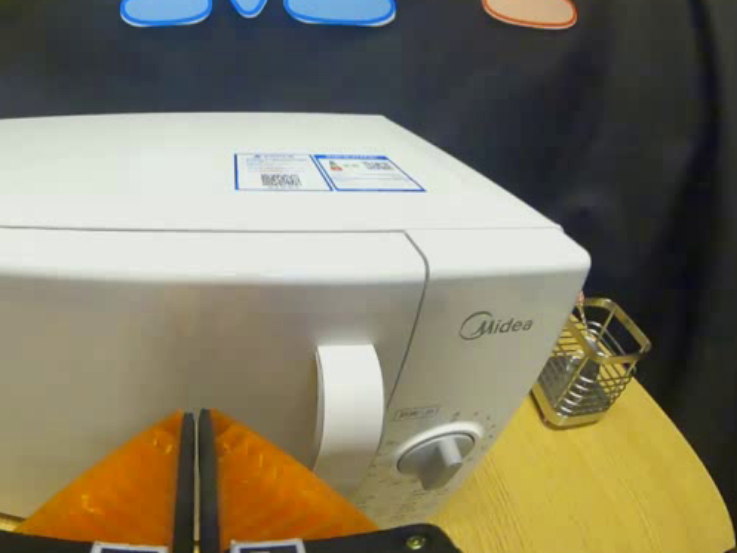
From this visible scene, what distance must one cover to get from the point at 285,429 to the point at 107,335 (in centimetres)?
8.0

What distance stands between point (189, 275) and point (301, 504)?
77mm

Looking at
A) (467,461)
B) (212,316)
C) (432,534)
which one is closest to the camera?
(432,534)

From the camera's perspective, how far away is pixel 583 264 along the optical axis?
0.17 m

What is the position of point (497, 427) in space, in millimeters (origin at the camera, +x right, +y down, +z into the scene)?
(66, 81, 217)

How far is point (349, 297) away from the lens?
14.5 cm

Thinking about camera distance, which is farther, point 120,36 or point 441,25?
point 441,25

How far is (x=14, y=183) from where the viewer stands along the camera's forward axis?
0.546 ft

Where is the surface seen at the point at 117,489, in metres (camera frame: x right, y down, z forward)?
(-0.053, 0.060, 0.093)

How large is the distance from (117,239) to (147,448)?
7.4 centimetres

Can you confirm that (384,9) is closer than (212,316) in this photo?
No

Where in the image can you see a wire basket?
(589, 362)

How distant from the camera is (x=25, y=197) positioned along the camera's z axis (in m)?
0.15

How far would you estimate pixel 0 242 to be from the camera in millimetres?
118

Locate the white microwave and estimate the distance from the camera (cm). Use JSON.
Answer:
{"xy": [129, 295], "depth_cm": 12.6}

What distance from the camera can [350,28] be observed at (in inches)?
20.66

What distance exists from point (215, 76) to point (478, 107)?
0.35 meters

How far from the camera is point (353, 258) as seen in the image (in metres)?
0.15

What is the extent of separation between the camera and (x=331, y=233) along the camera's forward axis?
0.522 ft

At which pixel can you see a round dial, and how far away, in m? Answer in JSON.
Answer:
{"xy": [438, 449], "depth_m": 0.200}
